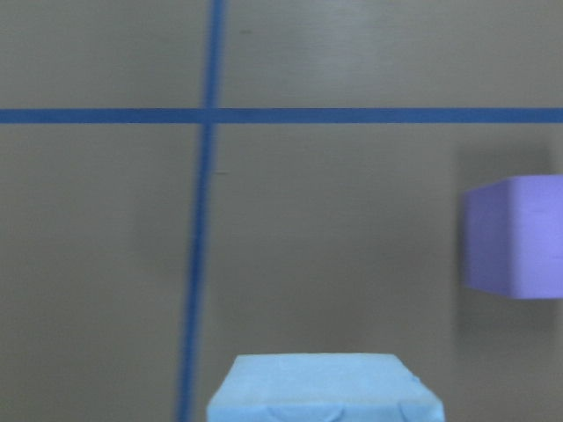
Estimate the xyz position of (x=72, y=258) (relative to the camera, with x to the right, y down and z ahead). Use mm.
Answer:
(-130, 31, 251)

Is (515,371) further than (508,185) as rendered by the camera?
Yes

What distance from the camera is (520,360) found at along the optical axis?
0.248 metres

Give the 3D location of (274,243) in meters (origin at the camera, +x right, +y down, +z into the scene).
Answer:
(-0.005, 0.021, 0.251)

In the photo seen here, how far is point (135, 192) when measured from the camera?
9.98 inches

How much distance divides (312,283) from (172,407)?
11.3cm

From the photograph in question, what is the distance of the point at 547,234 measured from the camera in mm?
192

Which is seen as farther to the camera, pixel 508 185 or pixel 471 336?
pixel 471 336

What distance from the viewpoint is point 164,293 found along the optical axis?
0.250 meters

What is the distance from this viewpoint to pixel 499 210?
7.96 inches

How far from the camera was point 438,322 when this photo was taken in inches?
9.74

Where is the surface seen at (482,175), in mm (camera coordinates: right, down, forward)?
(126, -21, 253)

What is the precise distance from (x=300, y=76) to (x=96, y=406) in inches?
9.43

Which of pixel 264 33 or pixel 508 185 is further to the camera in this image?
pixel 264 33

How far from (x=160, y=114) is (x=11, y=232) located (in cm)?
11.8

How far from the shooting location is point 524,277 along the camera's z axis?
0.626 ft

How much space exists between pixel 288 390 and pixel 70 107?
23.0 centimetres

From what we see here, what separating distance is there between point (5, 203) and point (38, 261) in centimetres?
4.2

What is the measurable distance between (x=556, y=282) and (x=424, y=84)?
0.138m

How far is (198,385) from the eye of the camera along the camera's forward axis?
0.808 feet

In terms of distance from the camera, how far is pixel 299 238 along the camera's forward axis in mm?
251
